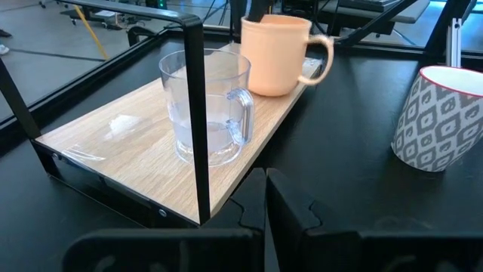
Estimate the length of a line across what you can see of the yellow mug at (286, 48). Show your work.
True size ≈ 10.2 cm
Endpoints: (286, 16), (286, 93)
Apparent size = 93 - 16 = 77 px
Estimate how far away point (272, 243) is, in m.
0.21
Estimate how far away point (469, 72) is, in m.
0.27
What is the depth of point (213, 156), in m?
0.23
